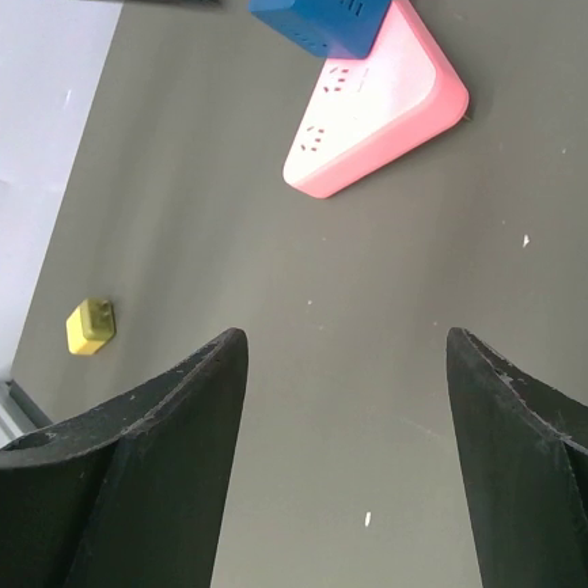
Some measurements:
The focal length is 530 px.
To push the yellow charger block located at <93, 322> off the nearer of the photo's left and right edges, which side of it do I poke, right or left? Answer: right
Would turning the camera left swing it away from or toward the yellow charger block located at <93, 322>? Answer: toward
